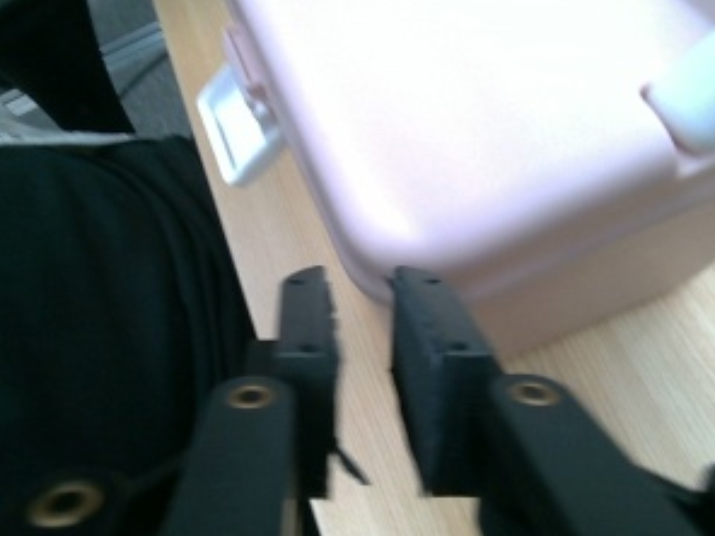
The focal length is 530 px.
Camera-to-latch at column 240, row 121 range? 7.6 in.
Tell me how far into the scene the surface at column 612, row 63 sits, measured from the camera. 4.9 in.
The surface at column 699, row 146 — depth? 4.6 in.
